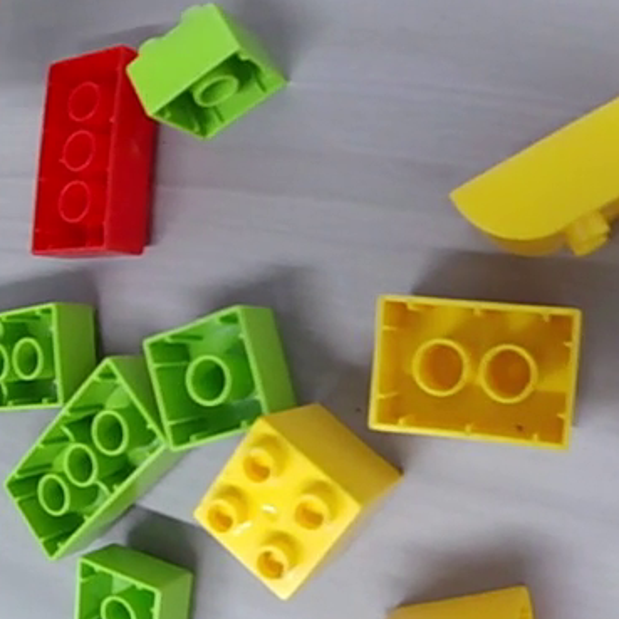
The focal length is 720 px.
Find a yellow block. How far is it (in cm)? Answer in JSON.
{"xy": [606, 166], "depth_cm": 13.6}
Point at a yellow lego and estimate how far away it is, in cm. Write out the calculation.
Pixel: (297, 485)
Opposite edges: (240, 444), (343, 538)
Size in the image = sqrt((343 - 240)**2 + (538 - 444)**2) = 139 px
True size ~ 3.1 cm
Depth = focal length * true size / size in the image = 720 * 3.1 / 139 = 16.1 cm
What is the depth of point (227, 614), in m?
0.215
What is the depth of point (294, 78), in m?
0.191
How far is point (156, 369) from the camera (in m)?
0.187
